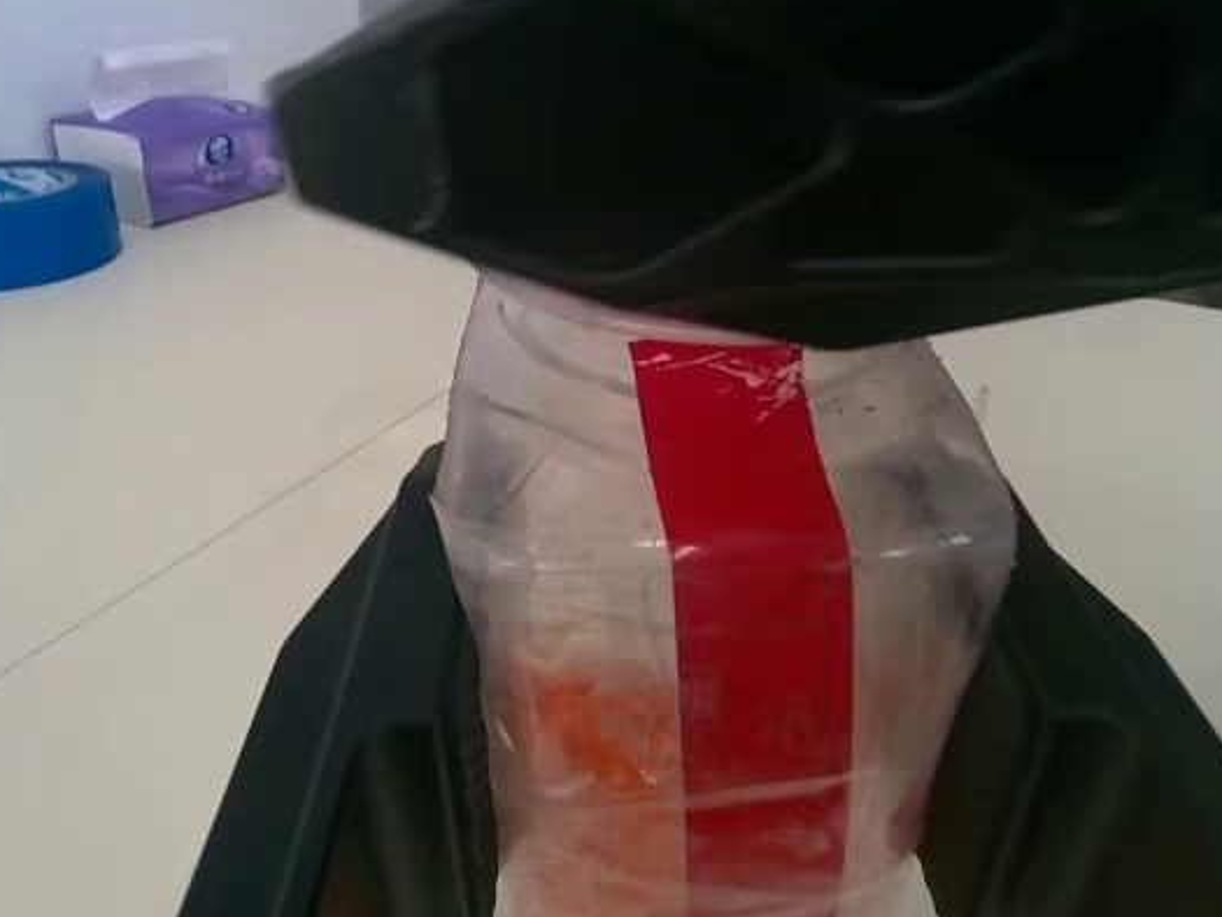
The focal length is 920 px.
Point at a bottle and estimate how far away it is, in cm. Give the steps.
Location: (732, 548)
Endpoints: (461, 592), (974, 668)
Span in the image = √((974 - 461)² + (668 - 592)²) = 519 px
Actual span ≈ 3.5 cm
Depth = focal length · actual span / span in the image = 920 · 3.5 / 519 = 6.2 cm
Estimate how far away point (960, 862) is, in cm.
6.4
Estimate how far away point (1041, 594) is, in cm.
6.3
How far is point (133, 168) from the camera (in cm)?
57.5
